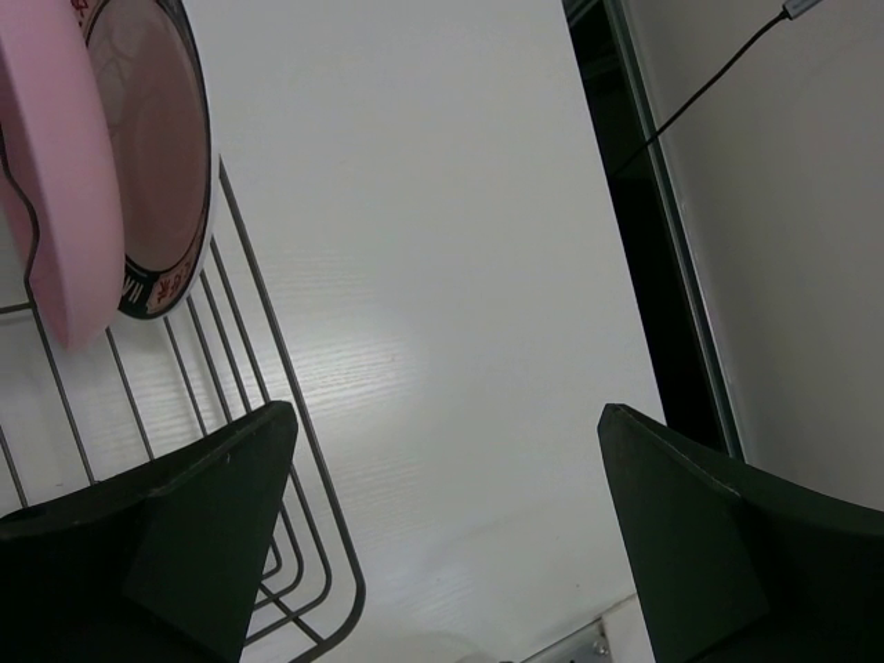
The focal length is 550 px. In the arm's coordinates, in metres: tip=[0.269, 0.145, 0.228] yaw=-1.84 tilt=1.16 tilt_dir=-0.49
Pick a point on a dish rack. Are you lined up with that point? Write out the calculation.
Dish rack: pixel (198, 359)
Spot straight below the gripper: (279, 454)
Error right in the picture ≈ -0.056 m
Error up in the picture ≈ 0.058 m
Picture right, in the arm's axes = (cos(yaw), sin(yaw)) = (cos(-1.84), sin(-1.84)) = (-0.266, -0.964)
Picture up, in the arm's axes = (-sin(yaw), cos(yaw)) = (0.964, -0.266)
Move = error right × picture right + error up × picture up = -0.056 × (-0.266, -0.964) + 0.058 × (0.964, -0.266) = (0.071, 0.039) m
Target = tip + move = (0.269, 0.145) + (0.071, 0.039) = (0.340, 0.184) m
Length of the move = √(0.071² + 0.039²) = 0.081 m
Lined up (within 0.02 m)? 0.081 ≥ 0.02, so no
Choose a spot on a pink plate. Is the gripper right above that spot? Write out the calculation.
Pink plate: pixel (53, 125)
Spot straight below the gripper: (279, 454)
Error right in the picture ≈ -0.111 m
Error up in the picture ≈ 0.094 m
Picture right, in the arm's axes = (cos(yaw), sin(yaw)) = (cos(-1.84), sin(-1.84)) = (-0.266, -0.964)
Picture up, in the arm's axes = (-sin(yaw), cos(yaw)) = (0.964, -0.266)
Move = error right × picture right + error up × picture up = -0.111 × (-0.266, -0.964) + 0.094 × (0.964, -0.266) = (0.120, 0.082) m
Target = tip + move = (0.269, 0.145) + (0.120, 0.082) = (0.389, 0.227) m
Length of the move = √(0.120² + 0.082²) = 0.145 m
Lined up (within 0.02 m)? 0.145 ≥ 0.02, so no
